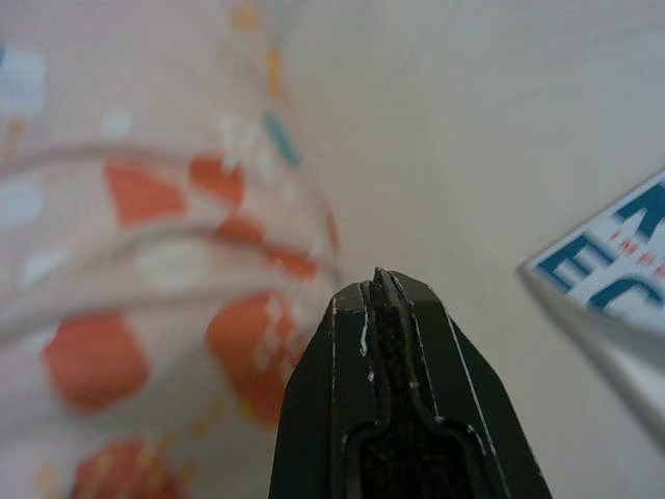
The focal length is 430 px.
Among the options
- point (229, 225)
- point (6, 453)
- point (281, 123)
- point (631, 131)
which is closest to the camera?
point (6, 453)

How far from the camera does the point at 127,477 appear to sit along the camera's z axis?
0.387 ft

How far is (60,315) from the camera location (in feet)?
0.43

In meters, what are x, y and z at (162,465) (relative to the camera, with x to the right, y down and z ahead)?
(-0.051, 0.062, 0.122)

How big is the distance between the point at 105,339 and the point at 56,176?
0.216 feet

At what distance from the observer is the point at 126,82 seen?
0.569 ft

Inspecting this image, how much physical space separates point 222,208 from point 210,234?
0.01 meters

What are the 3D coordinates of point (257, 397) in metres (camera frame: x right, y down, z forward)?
(-0.027, 0.050, 0.143)

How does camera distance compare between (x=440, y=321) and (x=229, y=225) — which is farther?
(x=229, y=225)

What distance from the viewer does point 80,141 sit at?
0.514 feet

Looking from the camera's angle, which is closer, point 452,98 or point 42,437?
point 42,437

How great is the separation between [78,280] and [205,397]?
2.21 inches

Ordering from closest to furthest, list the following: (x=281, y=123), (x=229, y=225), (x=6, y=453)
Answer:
(x=6, y=453) → (x=229, y=225) → (x=281, y=123)

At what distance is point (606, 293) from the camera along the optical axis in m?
0.23

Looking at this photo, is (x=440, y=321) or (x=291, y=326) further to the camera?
(x=291, y=326)

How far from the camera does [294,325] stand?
0.16 meters

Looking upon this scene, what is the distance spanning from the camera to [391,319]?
0.250 ft

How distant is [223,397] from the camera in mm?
137

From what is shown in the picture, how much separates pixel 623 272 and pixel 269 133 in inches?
8.26

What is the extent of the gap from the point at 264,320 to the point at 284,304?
0.037 feet

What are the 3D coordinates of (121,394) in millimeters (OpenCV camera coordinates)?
(-65, 43, 125)

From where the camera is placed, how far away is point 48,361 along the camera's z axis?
0.412ft

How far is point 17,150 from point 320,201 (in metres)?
0.13
